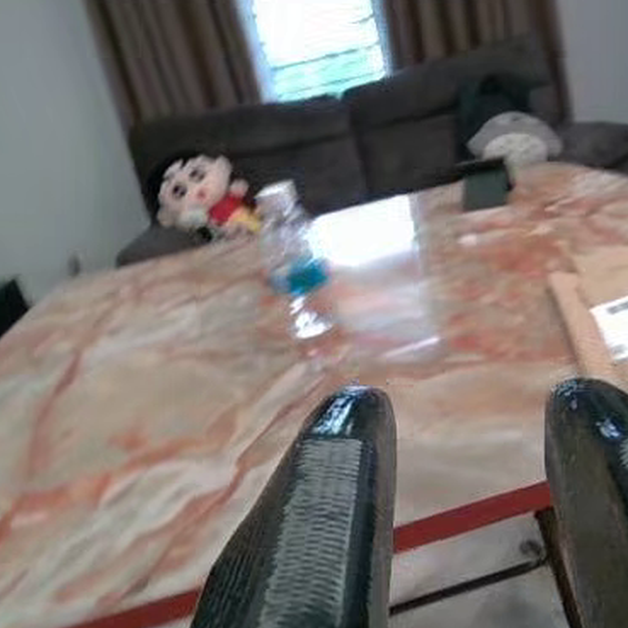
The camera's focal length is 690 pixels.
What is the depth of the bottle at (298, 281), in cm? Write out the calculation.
Physical span ≈ 13.5 cm
Endpoints: (270, 184), (315, 336)
Span in the image = sqrt((315 - 270)^2 + (336 - 184)^2) = 159 px
Depth = focal length * physical span / span in the image = 690 * 13.5 / 159 = 58.6 cm
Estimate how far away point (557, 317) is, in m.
0.551
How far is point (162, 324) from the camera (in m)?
0.779
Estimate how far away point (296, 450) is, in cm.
7.4
